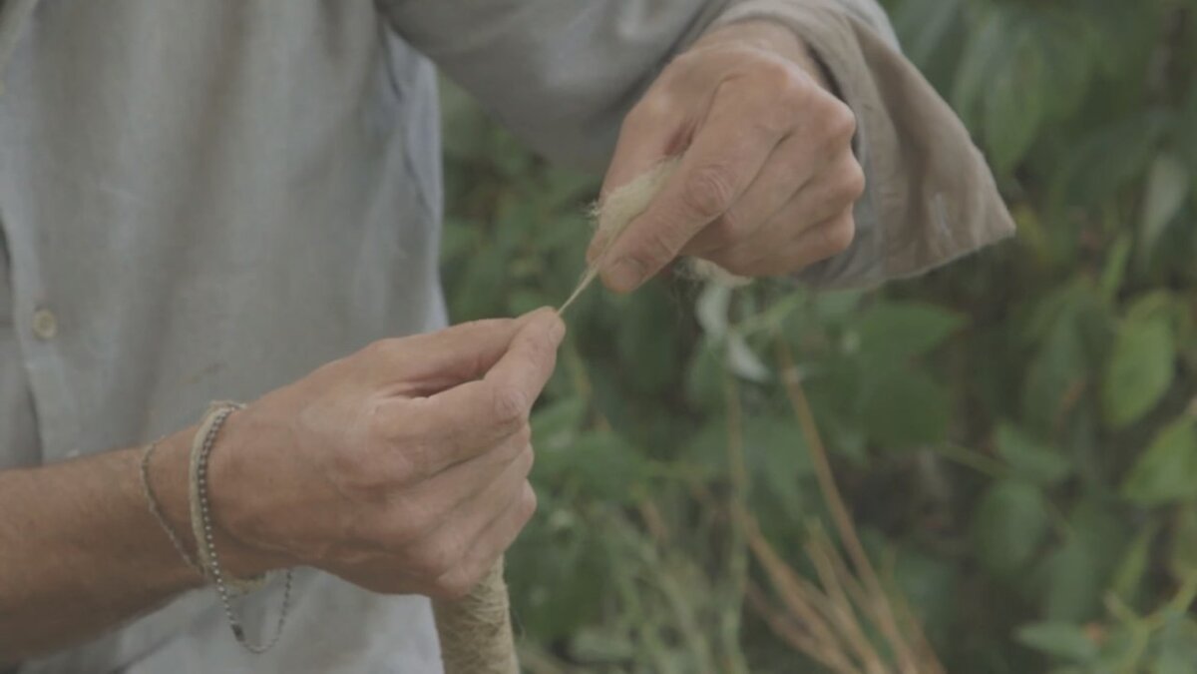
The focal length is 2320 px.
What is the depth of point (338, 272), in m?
1.121
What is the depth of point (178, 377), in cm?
107.6
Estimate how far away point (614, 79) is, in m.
1.129
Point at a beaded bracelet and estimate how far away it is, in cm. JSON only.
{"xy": [208, 538], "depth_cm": 95.0}
